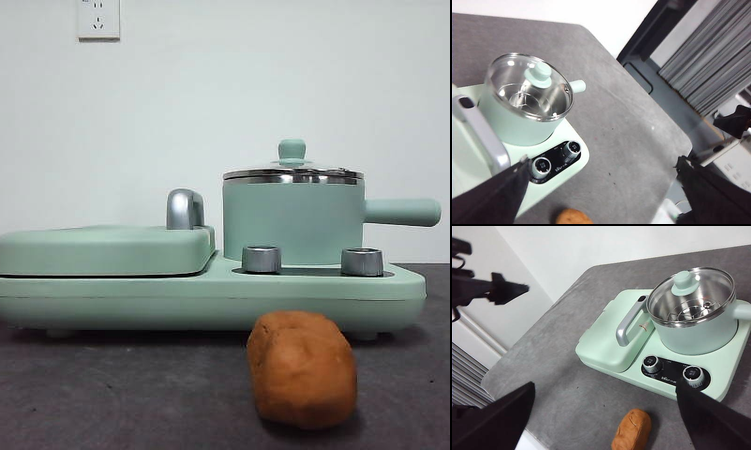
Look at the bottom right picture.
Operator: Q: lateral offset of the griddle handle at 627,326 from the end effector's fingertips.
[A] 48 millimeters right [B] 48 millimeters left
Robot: [A] 48 millimeters right
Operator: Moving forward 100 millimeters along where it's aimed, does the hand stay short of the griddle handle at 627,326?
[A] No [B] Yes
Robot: [B] Yes
